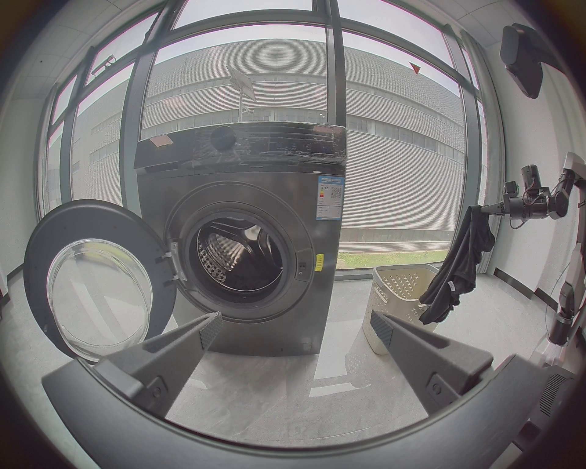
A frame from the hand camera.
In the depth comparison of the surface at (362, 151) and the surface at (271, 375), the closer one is the surface at (271, 375).
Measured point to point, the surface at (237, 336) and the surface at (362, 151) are 1217 mm apart.
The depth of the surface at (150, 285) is 337 mm.
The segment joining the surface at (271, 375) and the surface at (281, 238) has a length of 561 mm.
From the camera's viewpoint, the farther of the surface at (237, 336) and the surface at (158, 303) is the surface at (237, 336).
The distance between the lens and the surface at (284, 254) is 432 mm.
